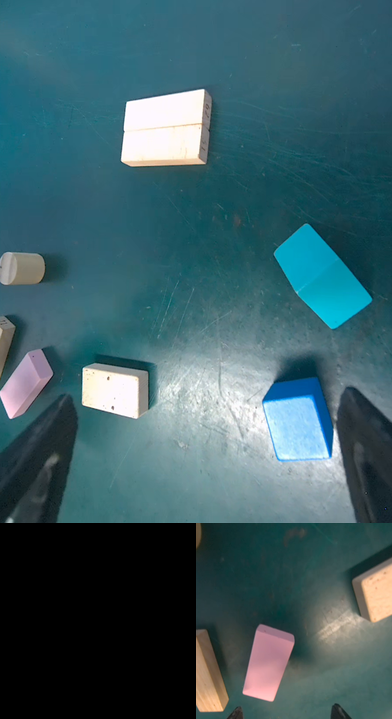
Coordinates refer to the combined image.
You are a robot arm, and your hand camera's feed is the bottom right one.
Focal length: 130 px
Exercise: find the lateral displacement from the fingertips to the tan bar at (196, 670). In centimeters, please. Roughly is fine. 7 cm left
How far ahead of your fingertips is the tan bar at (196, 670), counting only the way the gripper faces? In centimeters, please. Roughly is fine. 2 cm
